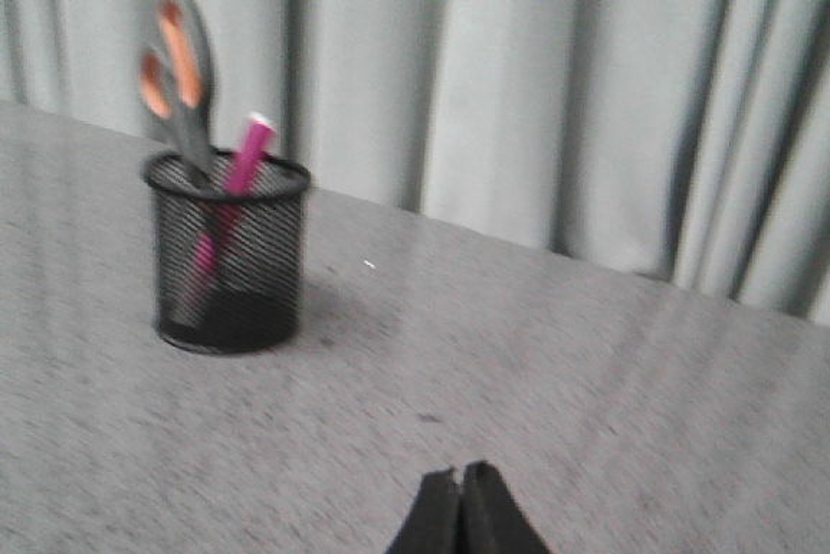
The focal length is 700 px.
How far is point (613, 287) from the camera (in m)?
0.589
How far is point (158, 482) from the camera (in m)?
0.300
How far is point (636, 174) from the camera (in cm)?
62.9
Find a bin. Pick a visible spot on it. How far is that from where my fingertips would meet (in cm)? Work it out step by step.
Where the fingertips would meet: pixel (469, 521), depth ≈ 11.7 cm
Bin: pixel (227, 252), depth ≈ 38.6 cm
Ahead = object depth − fingertip depth = 38.6 − 11.7 = 26.9 cm
Right of the fingertips ≈ -13.1 cm
Down from the fingertips ≈ -7.4 cm
Total distance = √(ahead² + right² + down²) = √(26.9² + (-13.1)² + (-7.4)²) = 30.8 cm
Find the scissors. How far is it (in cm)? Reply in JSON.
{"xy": [177, 79], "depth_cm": 38.3}
